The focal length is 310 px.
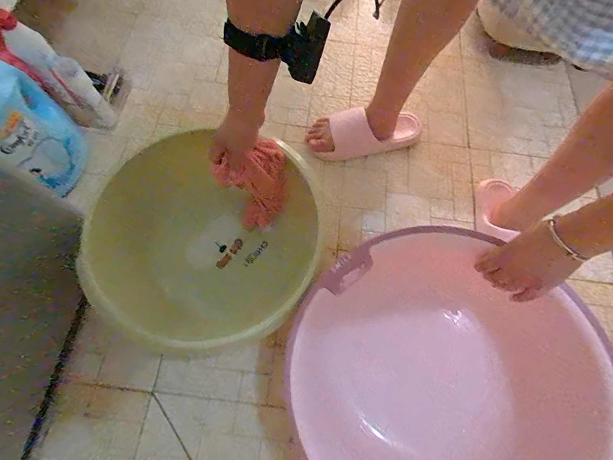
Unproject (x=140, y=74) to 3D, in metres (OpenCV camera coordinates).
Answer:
(-0.401, -0.376, 0.746)

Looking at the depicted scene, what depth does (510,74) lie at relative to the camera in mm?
831

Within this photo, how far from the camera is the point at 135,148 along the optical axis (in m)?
0.763

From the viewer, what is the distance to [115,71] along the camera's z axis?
2.294 feet

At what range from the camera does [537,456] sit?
1.346 feet

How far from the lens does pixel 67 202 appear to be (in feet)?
2.128

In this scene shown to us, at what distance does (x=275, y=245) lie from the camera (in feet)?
2.116

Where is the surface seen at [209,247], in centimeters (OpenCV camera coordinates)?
(-19.2, 3.4, 60.8)

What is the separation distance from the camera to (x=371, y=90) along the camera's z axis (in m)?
0.803

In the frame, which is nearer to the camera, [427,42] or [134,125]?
[427,42]

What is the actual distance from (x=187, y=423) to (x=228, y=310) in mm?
194

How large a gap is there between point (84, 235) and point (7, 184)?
0.633 feet

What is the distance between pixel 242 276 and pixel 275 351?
15.7 centimetres

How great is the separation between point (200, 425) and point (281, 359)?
0.170m

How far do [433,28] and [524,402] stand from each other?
2.050ft

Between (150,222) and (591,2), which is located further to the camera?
(150,222)

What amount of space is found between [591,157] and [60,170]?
3.153 ft

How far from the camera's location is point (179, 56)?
811 mm

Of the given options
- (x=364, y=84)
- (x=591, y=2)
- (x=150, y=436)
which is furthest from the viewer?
(x=364, y=84)

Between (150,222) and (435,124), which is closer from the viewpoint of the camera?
(150,222)

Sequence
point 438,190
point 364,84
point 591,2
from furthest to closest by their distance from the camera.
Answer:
point 364,84, point 438,190, point 591,2

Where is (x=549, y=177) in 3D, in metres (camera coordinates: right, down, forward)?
(0.434, -0.094, 0.552)

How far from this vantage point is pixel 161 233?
1.847 feet
